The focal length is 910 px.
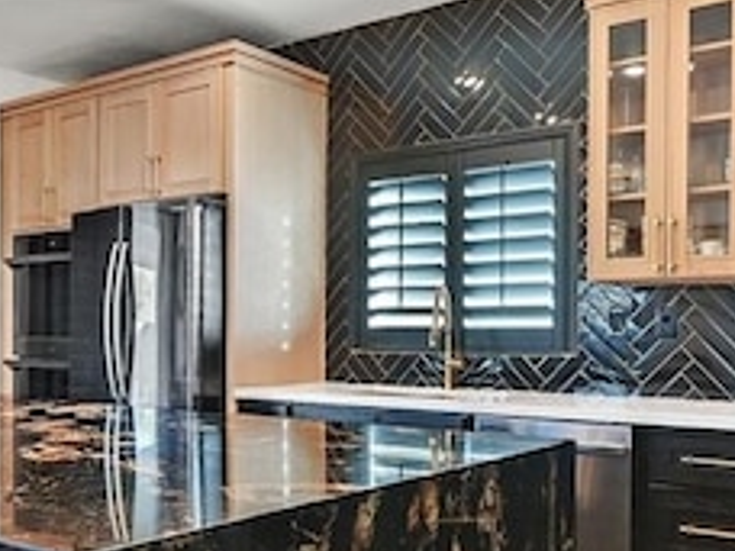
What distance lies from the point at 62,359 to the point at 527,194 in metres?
2.43

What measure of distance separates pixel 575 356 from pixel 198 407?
1.64 m

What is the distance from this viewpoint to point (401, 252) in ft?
13.9

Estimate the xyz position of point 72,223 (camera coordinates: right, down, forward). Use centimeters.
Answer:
(-145, -24, 456)

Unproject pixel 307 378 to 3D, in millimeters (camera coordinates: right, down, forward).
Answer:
(-287, 519, 4431)

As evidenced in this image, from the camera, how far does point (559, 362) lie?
376cm

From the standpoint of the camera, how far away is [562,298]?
12.3ft

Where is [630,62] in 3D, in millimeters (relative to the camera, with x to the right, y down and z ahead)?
(965, -765, 3376)

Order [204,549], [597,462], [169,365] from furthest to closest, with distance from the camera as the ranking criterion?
[169,365] → [597,462] → [204,549]

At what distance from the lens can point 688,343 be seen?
11.3 feet

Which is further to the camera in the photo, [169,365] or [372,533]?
[169,365]

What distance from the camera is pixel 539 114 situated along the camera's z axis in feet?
12.7

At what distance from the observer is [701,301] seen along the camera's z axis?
11.3ft

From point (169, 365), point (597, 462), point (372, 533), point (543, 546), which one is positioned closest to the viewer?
point (372, 533)

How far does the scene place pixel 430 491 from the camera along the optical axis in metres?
1.49

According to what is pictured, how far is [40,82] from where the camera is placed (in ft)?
17.6

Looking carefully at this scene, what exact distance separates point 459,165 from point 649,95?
1.01 meters

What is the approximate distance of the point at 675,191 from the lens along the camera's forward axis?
3.24 meters

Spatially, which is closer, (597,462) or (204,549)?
(204,549)

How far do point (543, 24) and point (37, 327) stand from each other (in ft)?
9.67

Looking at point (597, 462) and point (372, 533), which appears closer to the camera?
point (372, 533)

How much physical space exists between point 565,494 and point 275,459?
658 mm

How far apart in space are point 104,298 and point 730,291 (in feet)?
8.89
